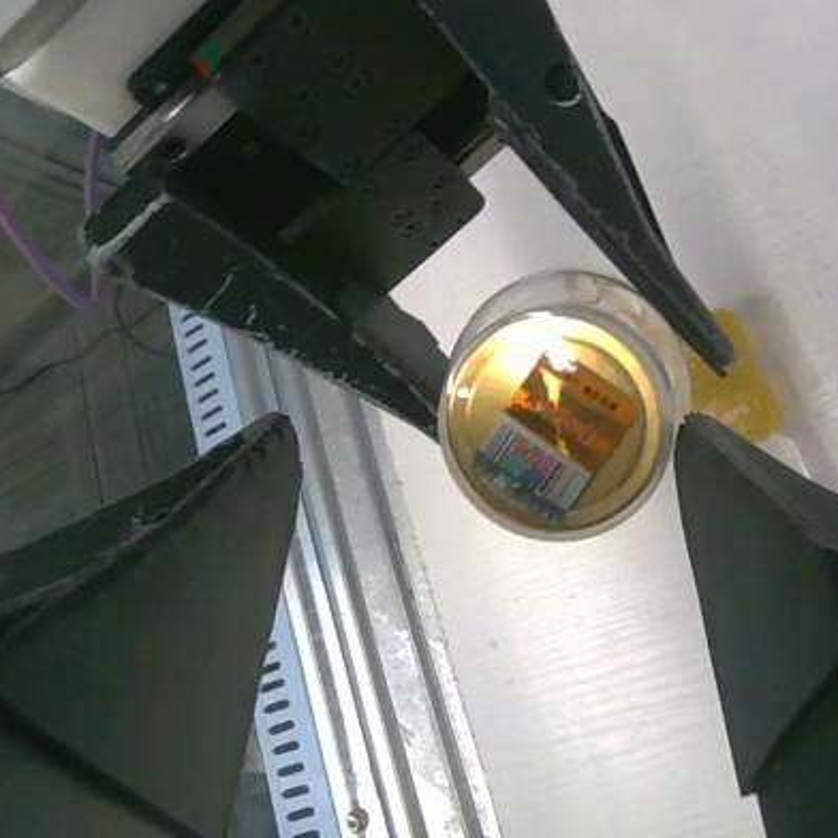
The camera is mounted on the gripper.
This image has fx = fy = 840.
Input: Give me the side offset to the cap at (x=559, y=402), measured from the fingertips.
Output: Estimate: 12 mm to the right.
